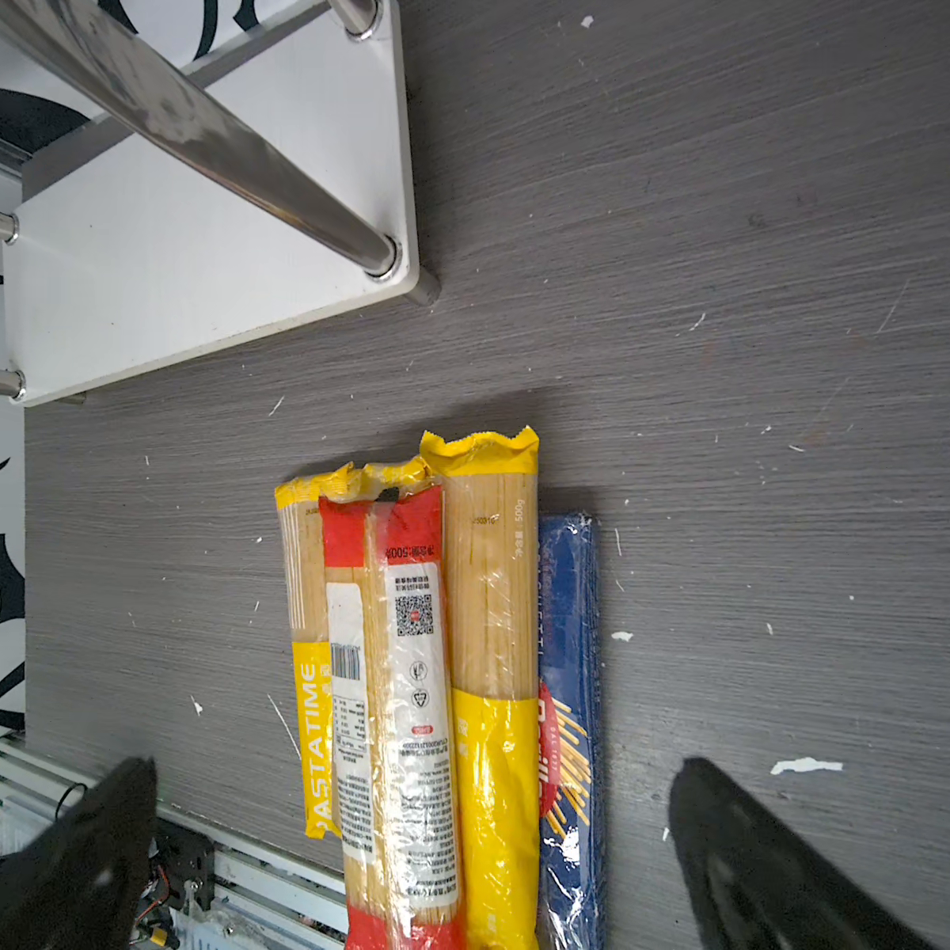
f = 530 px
| the yellow pasta package near x=480, y=466 left/right of gripper | Right. |
| the yellow pasta package near x=480, y=466 forward separation from the gripper tips along the approach axis | 247 mm. |
